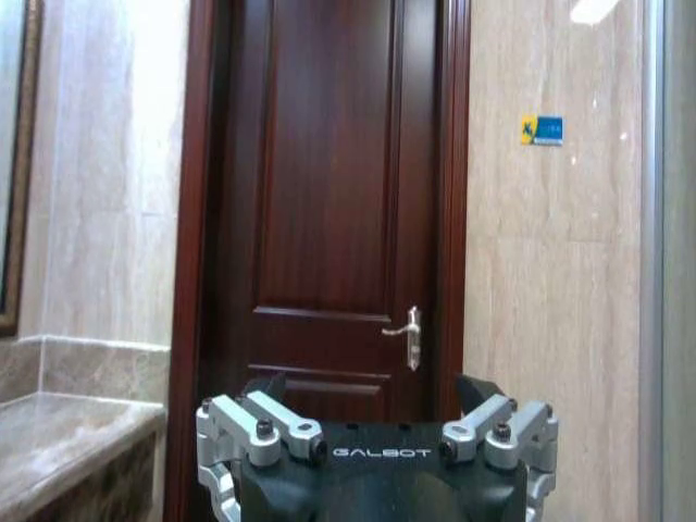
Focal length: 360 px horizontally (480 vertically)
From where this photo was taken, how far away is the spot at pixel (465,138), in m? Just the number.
0.999

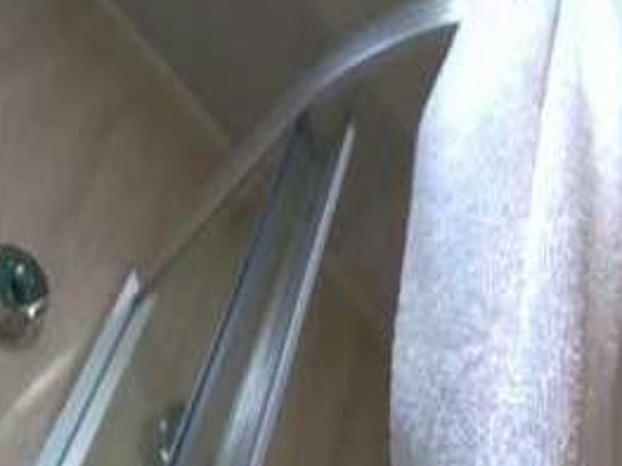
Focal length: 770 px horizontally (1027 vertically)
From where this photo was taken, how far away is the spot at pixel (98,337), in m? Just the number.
1.118

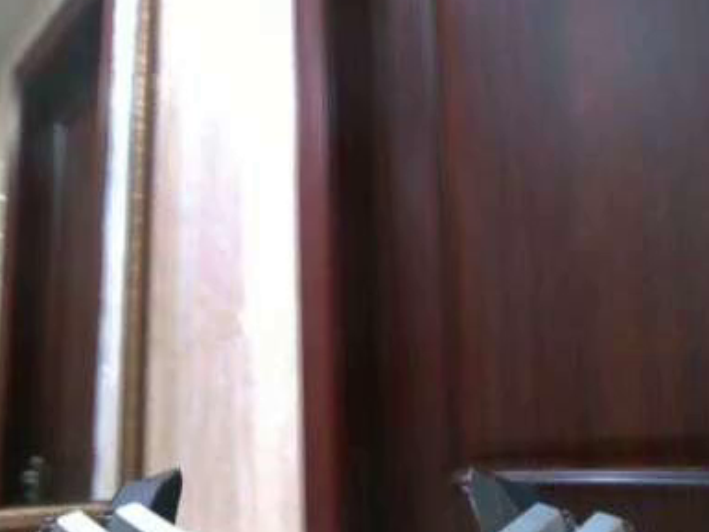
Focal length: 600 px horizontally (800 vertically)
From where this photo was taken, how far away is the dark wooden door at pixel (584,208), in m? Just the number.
0.795

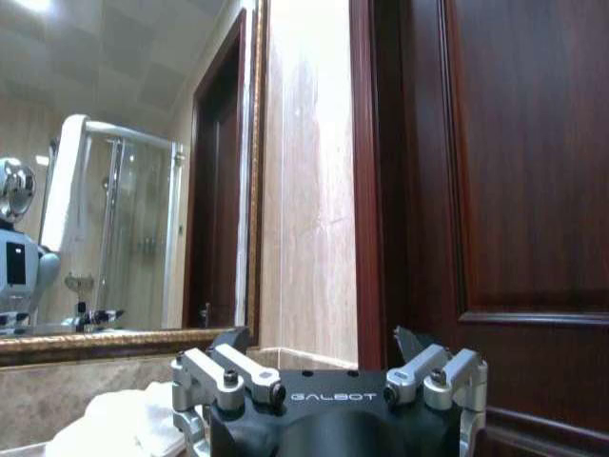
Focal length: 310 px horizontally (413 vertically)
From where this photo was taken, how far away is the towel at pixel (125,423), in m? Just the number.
0.574

